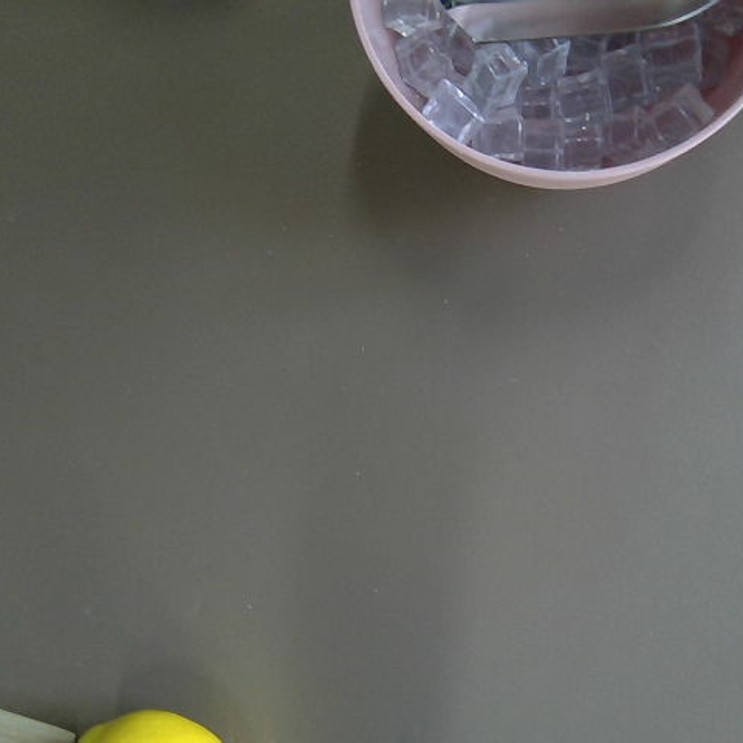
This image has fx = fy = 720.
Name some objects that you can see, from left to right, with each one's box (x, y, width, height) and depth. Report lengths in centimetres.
clear ice cube: [395, 23, 59, 75]; 35.1 cm
clear ice cube: [423, 79, 57, 65]; 34.6 cm
clear ice cube: [463, 43, 65, 70]; 35.0 cm
clear ice cube: [472, 108, 51, 55]; 34.9 cm
clear ice cube: [512, 39, 59, 48]; 34.8 cm
clear ice cube: [517, 85, 39, 34]; 35.2 cm
clear ice cube: [522, 119, 41, 51]; 34.9 cm
clear ice cube: [554, 70, 59, 54]; 34.9 cm
clear ice cube: [562, 122, 45, 48]; 34.6 cm
clear ice cube: [567, 36, 41, 40]; 34.8 cm
clear ice cube: [602, 45, 51, 66]; 34.7 cm
clear ice cube: [607, 107, 54, 57]; 34.0 cm
clear ice cube: [641, 22, 62, 71]; 34.2 cm
clear ice cube: [650, 85, 64, 62]; 33.3 cm

